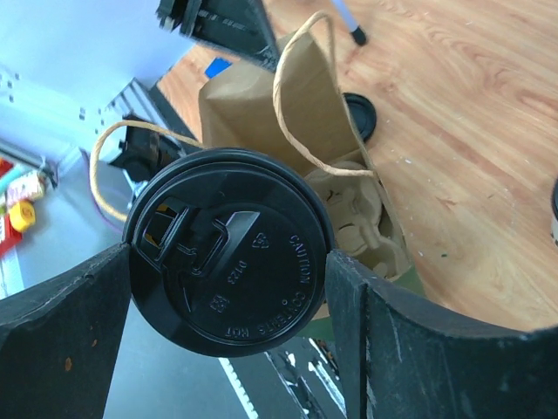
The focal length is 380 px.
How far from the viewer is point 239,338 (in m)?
0.145

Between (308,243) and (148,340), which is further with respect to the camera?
(148,340)

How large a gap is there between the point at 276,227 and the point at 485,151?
430mm

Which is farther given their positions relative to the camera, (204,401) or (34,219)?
(34,219)

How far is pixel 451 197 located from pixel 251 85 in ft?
0.959

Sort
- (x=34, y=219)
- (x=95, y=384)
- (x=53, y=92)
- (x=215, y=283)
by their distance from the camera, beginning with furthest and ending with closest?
(x=34, y=219), (x=53, y=92), (x=215, y=283), (x=95, y=384)

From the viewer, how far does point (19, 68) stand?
0.678m

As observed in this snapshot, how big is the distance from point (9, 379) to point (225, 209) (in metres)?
0.086

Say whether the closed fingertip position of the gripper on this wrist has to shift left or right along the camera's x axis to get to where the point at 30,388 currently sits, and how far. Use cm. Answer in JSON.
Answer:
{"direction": "left", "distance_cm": 3.1}

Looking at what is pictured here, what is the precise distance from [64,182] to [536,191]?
34.32 inches

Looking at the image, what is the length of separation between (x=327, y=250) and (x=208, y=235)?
4.6cm

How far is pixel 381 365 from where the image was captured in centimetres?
8.7

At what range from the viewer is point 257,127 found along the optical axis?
0.360 m

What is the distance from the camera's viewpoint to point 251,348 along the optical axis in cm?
14.7

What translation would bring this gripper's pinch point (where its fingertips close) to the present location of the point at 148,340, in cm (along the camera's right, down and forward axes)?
(-19.1, 19.4, 44.0)

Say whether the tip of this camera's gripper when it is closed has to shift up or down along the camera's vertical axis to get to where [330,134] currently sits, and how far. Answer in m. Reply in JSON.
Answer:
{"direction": "up", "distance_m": 0.095}

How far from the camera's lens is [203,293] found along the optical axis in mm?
142

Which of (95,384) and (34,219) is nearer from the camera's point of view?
(95,384)

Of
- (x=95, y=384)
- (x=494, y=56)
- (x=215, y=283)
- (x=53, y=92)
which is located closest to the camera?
(x=95, y=384)

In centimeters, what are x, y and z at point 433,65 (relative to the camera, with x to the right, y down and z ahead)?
(21.6, -20.2, 54.4)

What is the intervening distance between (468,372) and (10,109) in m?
0.540

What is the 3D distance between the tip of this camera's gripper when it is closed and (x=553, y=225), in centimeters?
37.6

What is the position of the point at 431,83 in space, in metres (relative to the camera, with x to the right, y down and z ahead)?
(0.210, -0.175, 0.537)

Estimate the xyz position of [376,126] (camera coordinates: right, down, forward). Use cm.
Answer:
(13.8, -11.9, 55.0)

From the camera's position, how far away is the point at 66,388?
8.8 cm

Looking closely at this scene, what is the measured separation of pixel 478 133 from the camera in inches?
19.34

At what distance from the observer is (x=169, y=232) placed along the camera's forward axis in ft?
0.451
